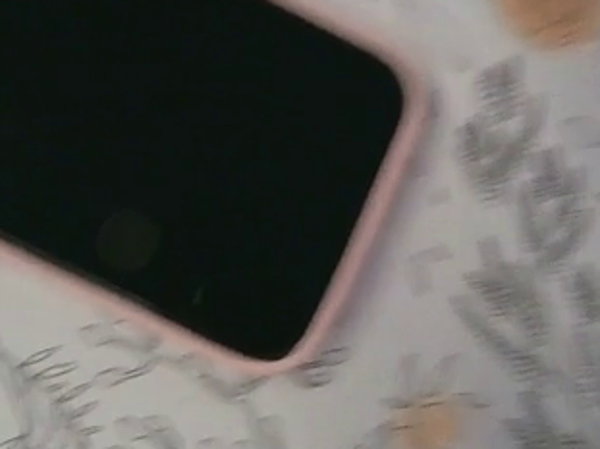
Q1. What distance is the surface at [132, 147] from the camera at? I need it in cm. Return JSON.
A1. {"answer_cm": 17.6}

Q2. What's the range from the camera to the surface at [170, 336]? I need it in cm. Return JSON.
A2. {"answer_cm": 17.4}

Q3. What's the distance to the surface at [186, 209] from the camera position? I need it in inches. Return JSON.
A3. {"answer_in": 6.9}

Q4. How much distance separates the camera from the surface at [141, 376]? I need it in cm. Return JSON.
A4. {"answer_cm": 17.3}

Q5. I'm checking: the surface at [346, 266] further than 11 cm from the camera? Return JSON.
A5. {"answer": true}

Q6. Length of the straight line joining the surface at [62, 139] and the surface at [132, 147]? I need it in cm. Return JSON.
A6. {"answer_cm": 1.5}

